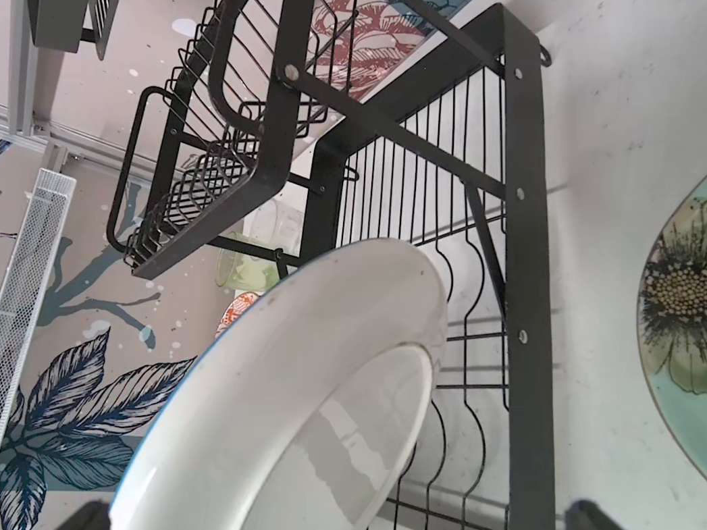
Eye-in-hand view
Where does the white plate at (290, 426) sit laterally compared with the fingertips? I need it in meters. 0.015 meters to the left
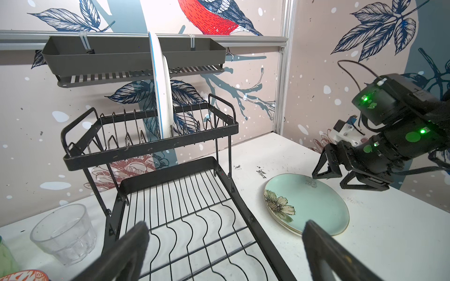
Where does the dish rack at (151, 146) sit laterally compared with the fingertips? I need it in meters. 0.109 meters to the left
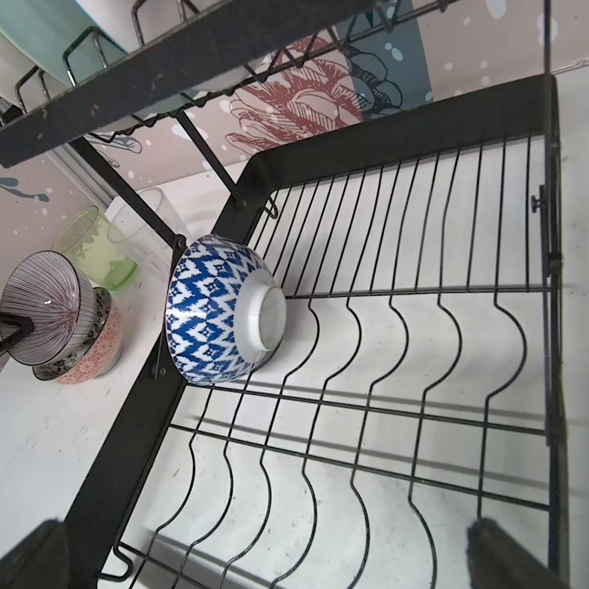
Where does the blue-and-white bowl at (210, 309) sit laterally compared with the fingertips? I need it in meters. 0.037 meters to the left
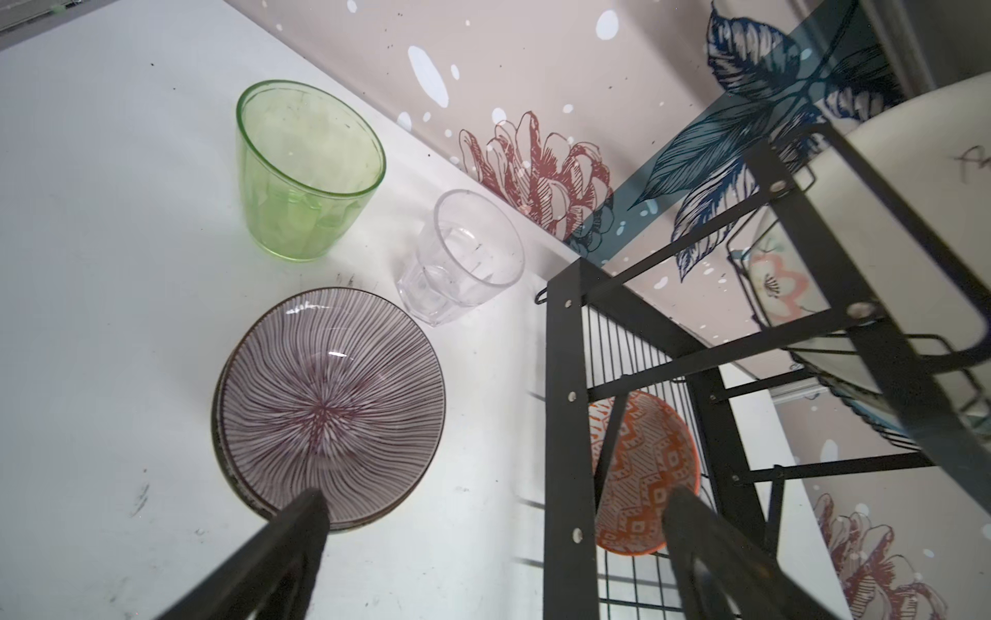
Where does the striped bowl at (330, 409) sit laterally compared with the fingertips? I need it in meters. 0.100 meters to the left
